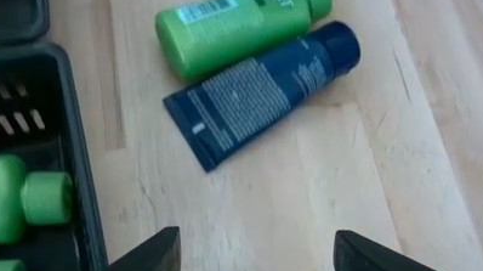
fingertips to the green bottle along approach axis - 12.1 cm
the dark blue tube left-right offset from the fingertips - right 1.0 cm
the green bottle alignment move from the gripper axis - left 0.3 cm; up 6.2 cm
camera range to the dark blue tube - 20.6 cm
